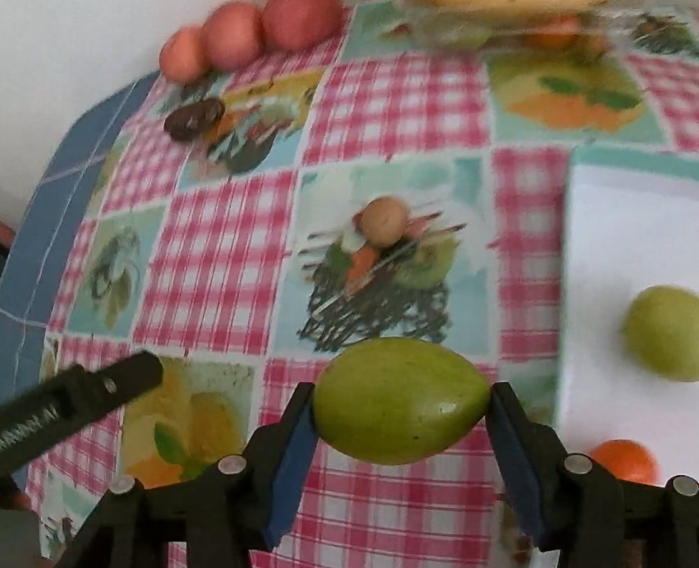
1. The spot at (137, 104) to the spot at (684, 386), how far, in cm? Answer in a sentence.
Measured in 3D, the distance from the spot at (137, 104) to the spot at (684, 386) is 61.7 cm.
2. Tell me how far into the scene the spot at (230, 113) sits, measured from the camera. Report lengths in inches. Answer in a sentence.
The estimated depth of the spot at (230, 113) from the camera is 12.2 in.
